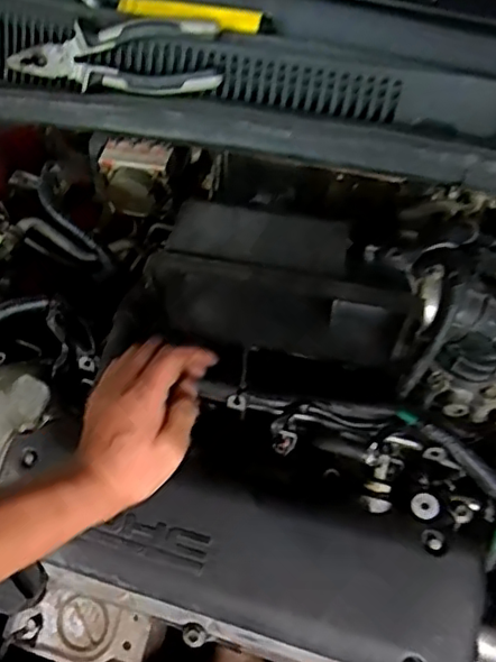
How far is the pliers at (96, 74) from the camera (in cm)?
54.2
